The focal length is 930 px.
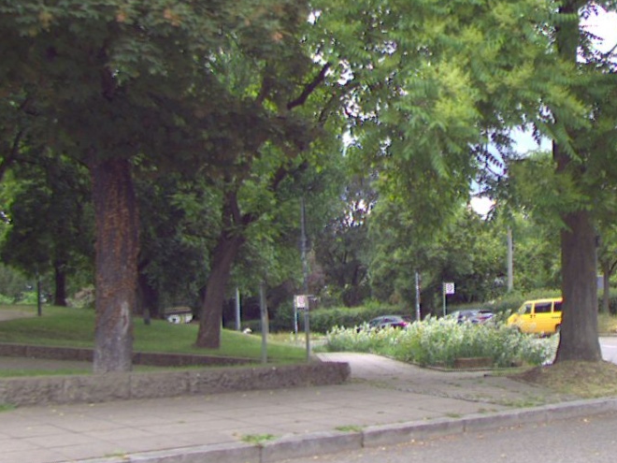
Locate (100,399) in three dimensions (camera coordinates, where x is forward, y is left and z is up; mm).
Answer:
(9213, 2075, -1624)

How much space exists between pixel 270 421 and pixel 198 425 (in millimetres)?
661

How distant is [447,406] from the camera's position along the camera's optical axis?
9.27m

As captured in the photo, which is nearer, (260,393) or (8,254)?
(260,393)

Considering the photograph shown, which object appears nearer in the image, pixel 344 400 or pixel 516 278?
pixel 344 400

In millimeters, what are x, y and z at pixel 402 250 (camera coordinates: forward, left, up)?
(55392, -5622, -1069)

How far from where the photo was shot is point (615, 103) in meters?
11.0

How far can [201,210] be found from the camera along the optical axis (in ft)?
73.4

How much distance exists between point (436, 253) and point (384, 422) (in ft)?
166

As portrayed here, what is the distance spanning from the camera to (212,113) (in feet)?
36.1

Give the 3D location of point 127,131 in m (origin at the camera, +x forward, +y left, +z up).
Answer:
(10.32, 1.99, 1.06)

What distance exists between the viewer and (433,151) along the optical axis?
10.2m

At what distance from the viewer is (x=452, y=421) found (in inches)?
342

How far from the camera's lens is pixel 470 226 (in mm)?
56749

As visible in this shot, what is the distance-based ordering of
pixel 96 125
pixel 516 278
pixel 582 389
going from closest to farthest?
pixel 96 125 < pixel 582 389 < pixel 516 278

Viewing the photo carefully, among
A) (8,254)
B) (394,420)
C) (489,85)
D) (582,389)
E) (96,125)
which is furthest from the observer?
(8,254)

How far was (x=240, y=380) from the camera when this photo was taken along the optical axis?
1044 cm

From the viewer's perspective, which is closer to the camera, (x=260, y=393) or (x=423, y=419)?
(x=423, y=419)

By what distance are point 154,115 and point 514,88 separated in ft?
13.0

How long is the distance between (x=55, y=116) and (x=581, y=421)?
20.6 ft

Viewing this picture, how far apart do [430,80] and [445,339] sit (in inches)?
549

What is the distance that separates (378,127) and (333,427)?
333cm

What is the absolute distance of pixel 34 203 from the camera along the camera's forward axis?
24106mm
